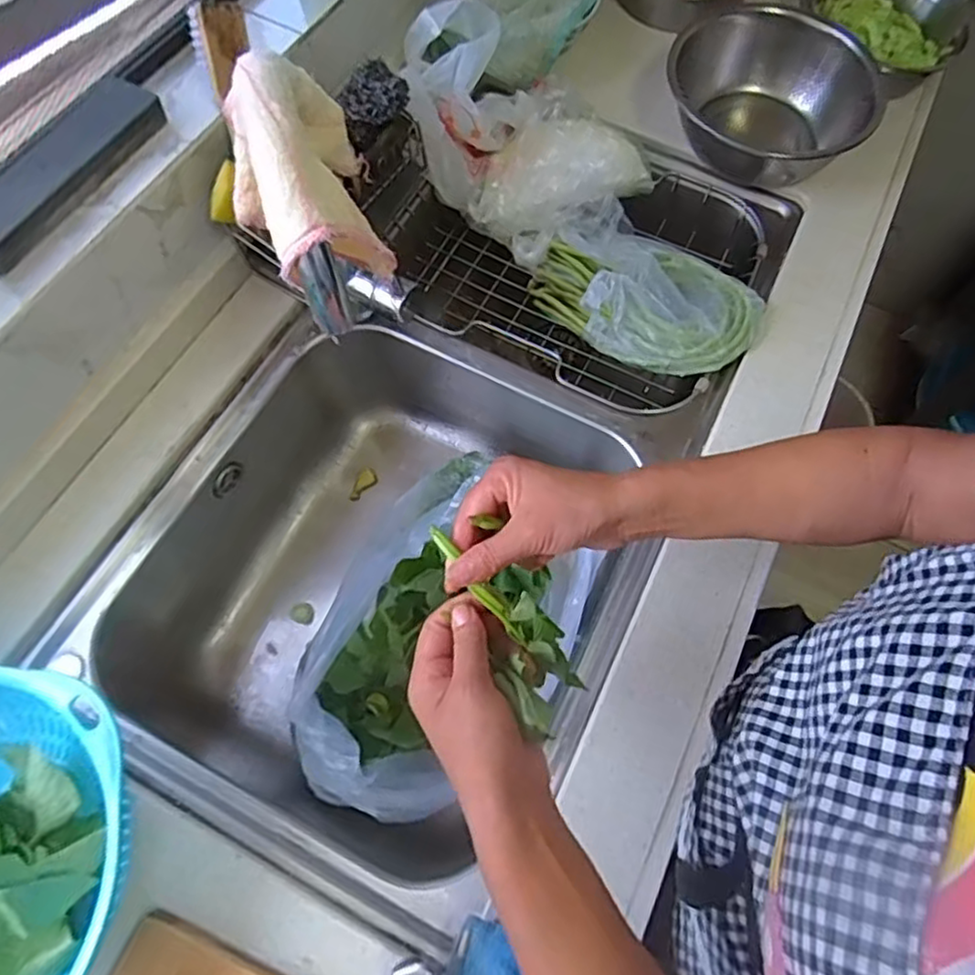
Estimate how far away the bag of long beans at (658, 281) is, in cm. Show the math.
Opposite edges: (553, 235), (741, 356)
Actual size ≈ 24.8 cm
Size in the image = √((741 - 553)² + (356 - 235)²) = 224 px
Focal length ≈ 680 px
Distance = focal length × actual size / size in the image = 680 × 24.8 / 224 = 75.3 cm
